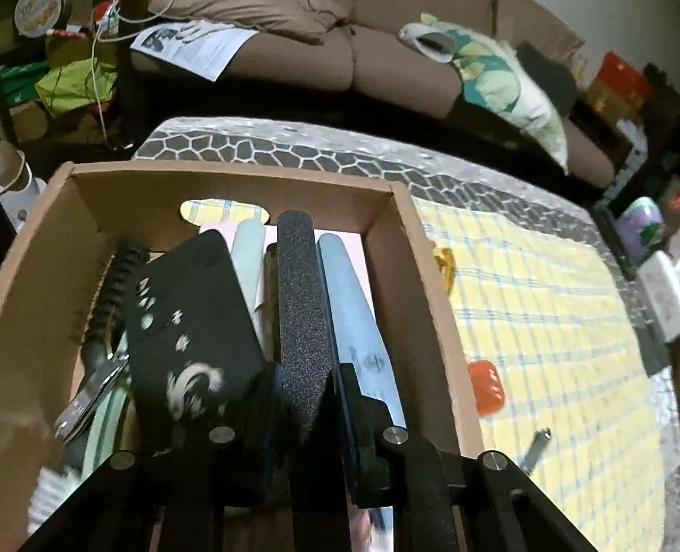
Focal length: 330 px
Estimate the true distance between the spot at 484,255 and the black nail file located at 302,307. I need it in centimetres. 27.2 cm.
Between the spot at 449,388 and the spot at 181,270, which is at greater depth? The spot at 181,270.
Is the spot at 538,138 nearer the camera than the black nail file located at 302,307 is? No.
Could you tell me how far apart the spot at 538,138 and the cardboard box located at 43,286 really are? I need it in centimetres. 113.8 cm.
Depth to the cardboard box located at 43,286, please. I need it in centimetres. 12.8 cm.
How far does the camera sit from the spot at 430,314? I need it in centimetres. 15.7 cm.
